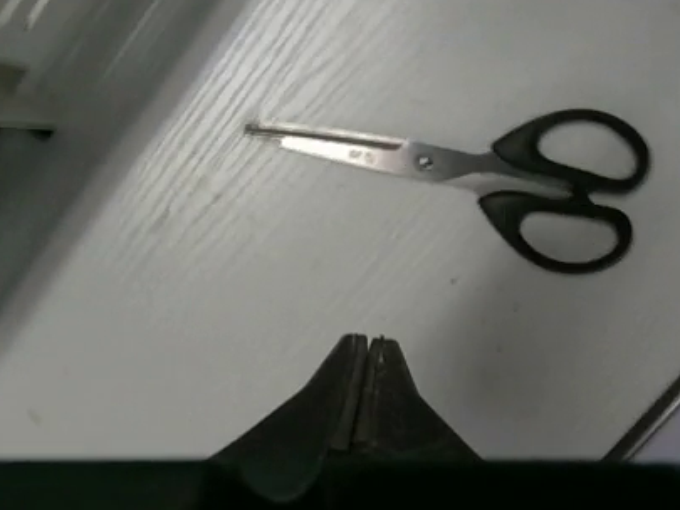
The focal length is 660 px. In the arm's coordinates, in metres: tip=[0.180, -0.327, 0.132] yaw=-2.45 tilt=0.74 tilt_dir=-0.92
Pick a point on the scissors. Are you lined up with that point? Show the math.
Scissors: pixel (516, 158)
Where the gripper would land, going straight down: (371, 276)
Offset right in the image ≈ 0.057 m
Offset up in the image ≈ 0.048 m
Image right, in the arm's axes = (cos(yaw), sin(yaw)) = (cos(-2.45), sin(-2.45)) = (-0.770, -0.638)
Image up, in the arm's axes = (-sin(yaw), cos(yaw)) = (0.638, -0.770)
Move = offset right · image right + offset up · image up = 0.057 · (-0.770, -0.638) + 0.048 · (0.638, -0.770) = (-0.013, -0.073) m
New position = tip + move = (0.180, -0.327) + (-0.013, -0.073) = (0.167, -0.400) m
Length of the move = √((-0.013)² + (-0.073)²) = 0.074 m
Lined up (within 0.02 m)? 0.074 ≥ 0.02, so no
